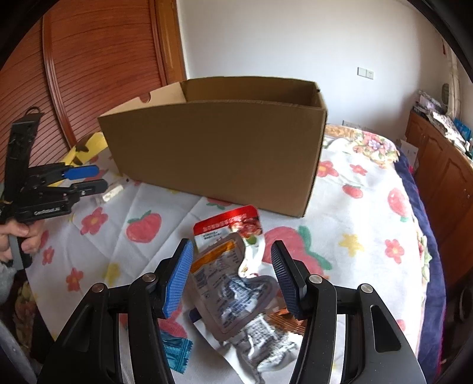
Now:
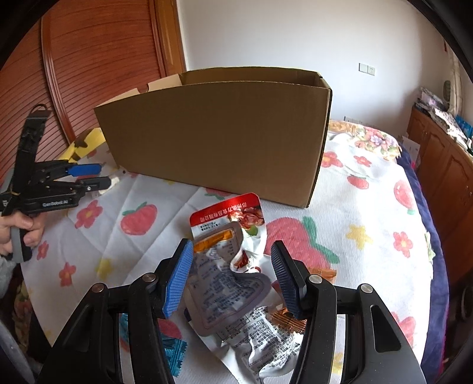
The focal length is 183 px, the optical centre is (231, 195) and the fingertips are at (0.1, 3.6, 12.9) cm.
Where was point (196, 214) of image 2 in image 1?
[199, 224]
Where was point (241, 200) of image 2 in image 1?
[240, 211]
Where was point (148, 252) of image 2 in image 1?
[153, 259]
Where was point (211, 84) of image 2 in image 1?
[212, 103]
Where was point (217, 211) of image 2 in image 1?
[219, 222]
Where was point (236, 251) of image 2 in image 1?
[240, 259]
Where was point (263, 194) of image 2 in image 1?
[261, 204]
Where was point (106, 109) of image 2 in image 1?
[109, 118]
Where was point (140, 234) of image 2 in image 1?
[145, 241]
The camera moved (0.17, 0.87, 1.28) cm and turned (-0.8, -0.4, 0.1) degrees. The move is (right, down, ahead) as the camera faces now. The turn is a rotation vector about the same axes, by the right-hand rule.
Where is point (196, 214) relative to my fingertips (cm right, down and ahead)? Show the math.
In image 1: (199, 224)
Lens distortion: small
With the camera's turn undone = (199, 224) rotated by (0.8, 0.4, -0.1) degrees = (200, 221)
Disparity in y = 221 − 214 = 7 px, too small to triangulate
Estimated depth ≈ 16.6 cm
Right of the camera = (x − centre x) × depth ÷ focal length = (196 − 231) × 16.6 ÷ 183 = -3.2 cm
Down from the camera = (y − centre y) × depth ÷ focal length = (214 − 195) × 16.6 ÷ 183 = 1.7 cm
Offset = (right, down, depth) − fingertips = (-3.2, 1.7, 16.6) − (0.1, 3.6, 12.9) = (-3.3, -1.9, 3.7) cm
Between the fingers? no
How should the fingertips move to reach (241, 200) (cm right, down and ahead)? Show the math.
In image 1: (240, 211)
Lens distortion: small
With the camera's turn undone = (240, 211) rotated by (0.8, 0.4, -0.1) degrees = (241, 208)
Disparity in y = 208 − 200 = 8 px, too small to triangulate
Estimated depth ≈ 15.7 cm
Right of the camera = (x − centre x) × depth ÷ focal length = (241 − 231) × 15.7 ÷ 183 = 0.9 cm
Down from the camera = (y − centre y) × depth ÷ focal length = (200 − 195) × 15.7 ÷ 183 = 0.4 cm
Offset = (right, down, depth) − fingertips = (0.9, 0.4, 15.7) − (0.1, 3.6, 12.9) = (0.8, -3.2, 2.8) cm
Between the fingers? no
